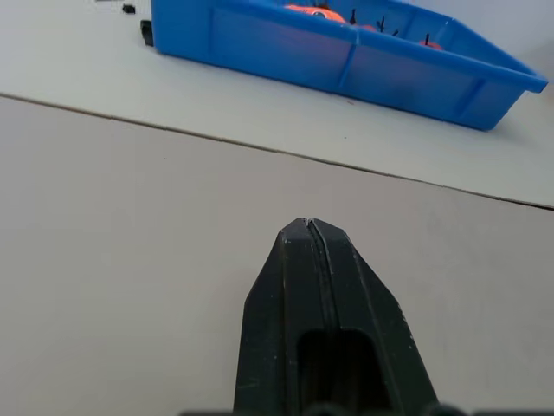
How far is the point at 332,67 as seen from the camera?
280mm

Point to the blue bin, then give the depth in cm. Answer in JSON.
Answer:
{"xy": [346, 61], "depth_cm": 27.5}

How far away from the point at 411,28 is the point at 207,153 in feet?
1.41

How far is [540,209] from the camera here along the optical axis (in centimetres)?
23.5

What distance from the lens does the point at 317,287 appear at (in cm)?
6.5

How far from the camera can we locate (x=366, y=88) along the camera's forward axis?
29.4 centimetres

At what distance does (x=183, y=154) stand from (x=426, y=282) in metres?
0.14

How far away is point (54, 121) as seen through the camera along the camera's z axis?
181 mm

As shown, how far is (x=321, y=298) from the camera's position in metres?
0.06

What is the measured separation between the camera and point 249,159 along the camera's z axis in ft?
0.63

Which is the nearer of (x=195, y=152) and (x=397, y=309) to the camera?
(x=397, y=309)

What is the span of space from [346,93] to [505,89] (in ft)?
0.45

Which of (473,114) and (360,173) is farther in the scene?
(473,114)

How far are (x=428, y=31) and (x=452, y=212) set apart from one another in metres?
0.40

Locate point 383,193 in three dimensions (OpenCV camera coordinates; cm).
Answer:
(6.1, -0.9, 19.7)

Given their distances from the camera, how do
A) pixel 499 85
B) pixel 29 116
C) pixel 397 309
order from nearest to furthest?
pixel 397 309, pixel 29 116, pixel 499 85

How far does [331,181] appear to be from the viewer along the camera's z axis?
0.19 metres

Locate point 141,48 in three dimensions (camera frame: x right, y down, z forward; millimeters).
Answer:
(-114, -135, 285)
